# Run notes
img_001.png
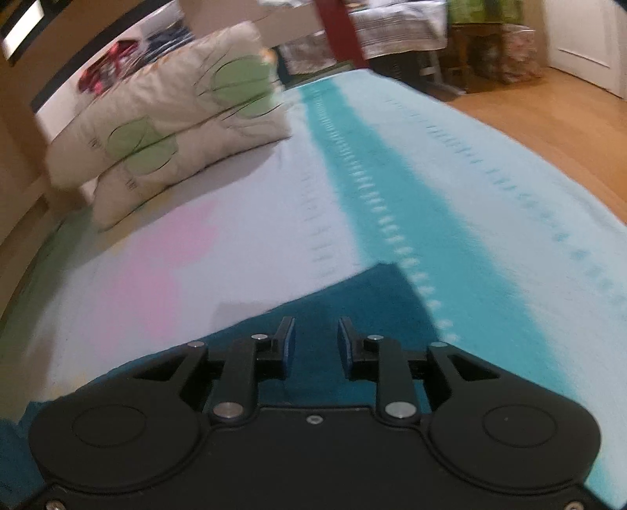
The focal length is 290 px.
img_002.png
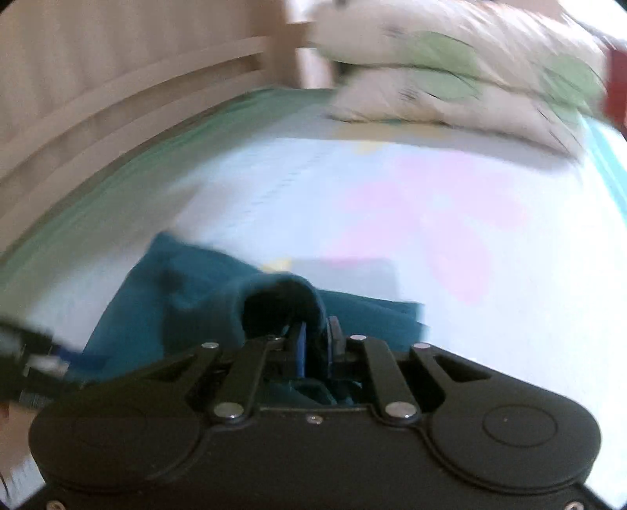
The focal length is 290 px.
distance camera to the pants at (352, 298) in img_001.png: 25 centimetres.
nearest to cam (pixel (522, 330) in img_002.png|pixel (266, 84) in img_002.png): Pixel (522, 330) in img_002.png.
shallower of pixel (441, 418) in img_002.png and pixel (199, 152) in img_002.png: Pixel (441, 418) in img_002.png.
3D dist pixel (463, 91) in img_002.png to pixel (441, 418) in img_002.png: 52 centimetres.
